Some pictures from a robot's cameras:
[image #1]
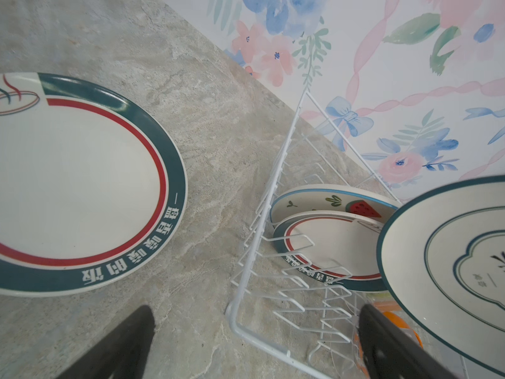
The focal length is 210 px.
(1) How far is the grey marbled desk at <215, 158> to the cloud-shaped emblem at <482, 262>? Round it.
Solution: A straight line from the grey marbled desk at <215, 158> to the cloud-shaped emblem at <482, 262> would be 0.31 m long.
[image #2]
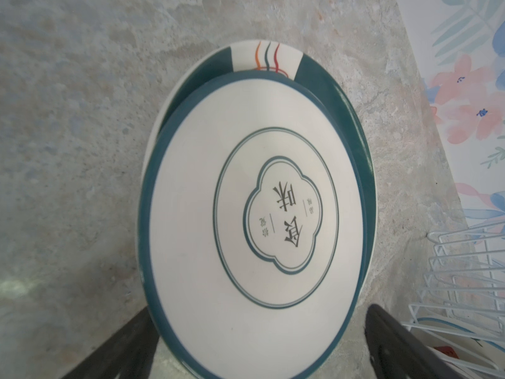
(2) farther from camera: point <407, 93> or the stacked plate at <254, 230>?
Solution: When point <407, 93> and the stacked plate at <254, 230> are compared by camera distance, the farther is point <407, 93>.
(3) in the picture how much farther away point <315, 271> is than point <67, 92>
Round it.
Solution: The extra depth of point <315, 271> over point <67, 92> is 0.05 m.
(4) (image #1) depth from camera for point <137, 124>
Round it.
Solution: Relative to the camera, point <137, 124> sits at a depth of 0.25 m.
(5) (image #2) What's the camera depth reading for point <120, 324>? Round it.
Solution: The z-distance from the camera to point <120, 324> is 0.11 m.
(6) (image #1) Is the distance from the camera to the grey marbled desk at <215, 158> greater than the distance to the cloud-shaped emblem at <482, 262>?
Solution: yes
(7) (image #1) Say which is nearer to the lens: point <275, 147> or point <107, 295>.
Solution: Comparing point <275, 147> with point <107, 295>, the nearer to the camera is point <107, 295>.
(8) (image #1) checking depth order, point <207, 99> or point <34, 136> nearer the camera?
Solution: Between point <34, 136> and point <207, 99>, the nearer to the camera turns out to be point <34, 136>.
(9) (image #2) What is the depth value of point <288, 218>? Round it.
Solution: From where the picture was taken, point <288, 218> is about 0.15 m away.
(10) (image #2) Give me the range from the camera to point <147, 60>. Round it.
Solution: The distance from the camera to point <147, 60> comes out to 0.12 m.
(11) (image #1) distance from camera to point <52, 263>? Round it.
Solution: In camera coordinates, point <52, 263> has a depth of 0.18 m.
